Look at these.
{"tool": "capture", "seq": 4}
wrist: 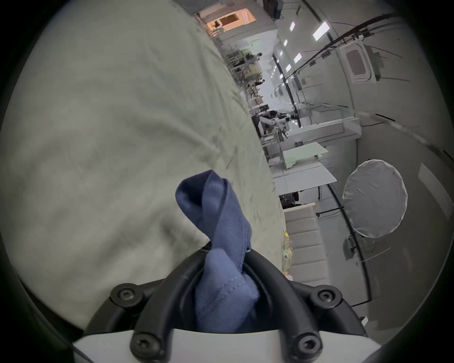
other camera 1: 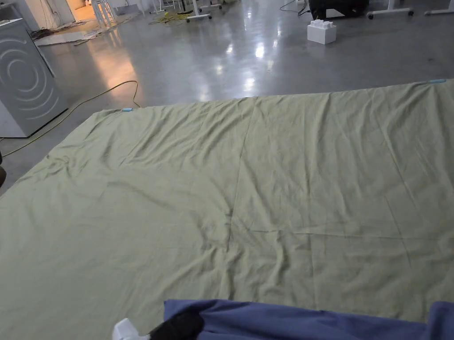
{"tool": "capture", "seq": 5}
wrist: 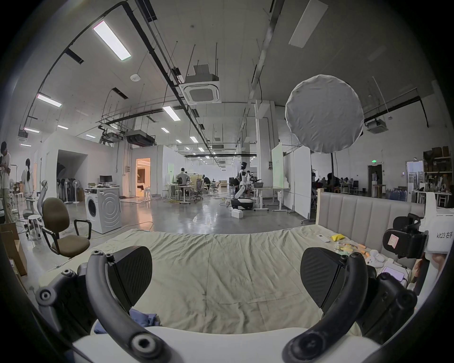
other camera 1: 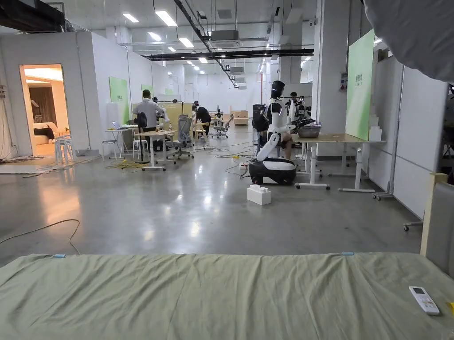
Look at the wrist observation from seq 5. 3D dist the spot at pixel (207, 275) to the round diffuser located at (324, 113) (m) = 1.581
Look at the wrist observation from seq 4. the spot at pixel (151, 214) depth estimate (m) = 0.109
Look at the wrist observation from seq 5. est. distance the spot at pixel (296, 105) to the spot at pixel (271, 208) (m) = 3.712
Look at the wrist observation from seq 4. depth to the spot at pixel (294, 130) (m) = 5.387
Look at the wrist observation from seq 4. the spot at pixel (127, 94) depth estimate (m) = 0.095
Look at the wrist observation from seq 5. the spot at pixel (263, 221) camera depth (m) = 3.049
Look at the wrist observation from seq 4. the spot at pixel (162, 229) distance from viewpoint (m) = 0.116
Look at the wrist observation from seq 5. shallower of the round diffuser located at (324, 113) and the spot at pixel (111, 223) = round diffuser located at (324, 113)
